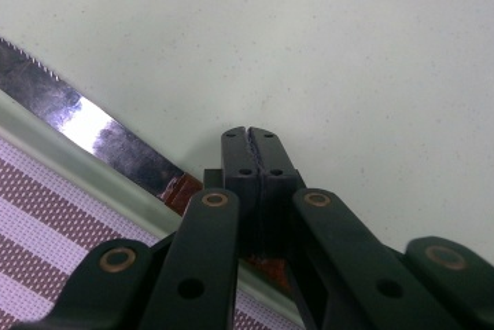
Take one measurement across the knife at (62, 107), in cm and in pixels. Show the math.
Actual size ≈ 1.5 cm
Opposite edges: (49, 126), (75, 91)
Apparent size = √((75 − 49)² + (126 − 91)²) = 44 px
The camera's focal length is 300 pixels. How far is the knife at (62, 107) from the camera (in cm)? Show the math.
Depth = focal length × actual size ÷ apparent size = 300 × 1.5 ÷ 44 = 10.2 cm
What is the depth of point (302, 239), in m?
0.068
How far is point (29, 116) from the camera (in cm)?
9.7
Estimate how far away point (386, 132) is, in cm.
11.0
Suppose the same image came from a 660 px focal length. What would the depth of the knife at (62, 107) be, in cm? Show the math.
Depth = focal length × actual size ÷ apparent size = 660 × 1.5 ÷ 44 = 22.5 cm
